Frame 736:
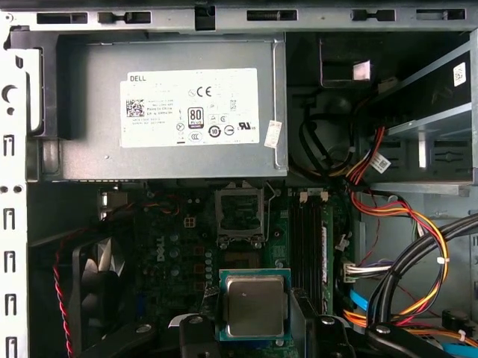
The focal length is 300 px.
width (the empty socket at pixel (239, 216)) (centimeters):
5
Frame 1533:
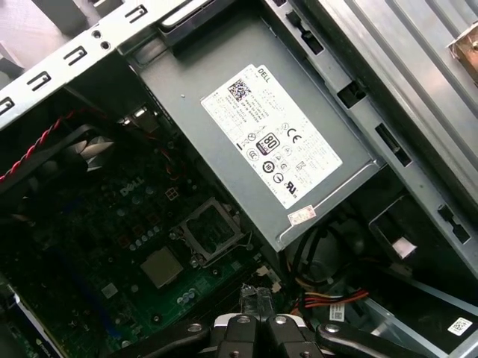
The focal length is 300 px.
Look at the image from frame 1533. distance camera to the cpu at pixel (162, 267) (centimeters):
29
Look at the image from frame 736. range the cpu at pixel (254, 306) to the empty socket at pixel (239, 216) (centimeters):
16
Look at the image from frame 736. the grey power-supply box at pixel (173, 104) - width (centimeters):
8
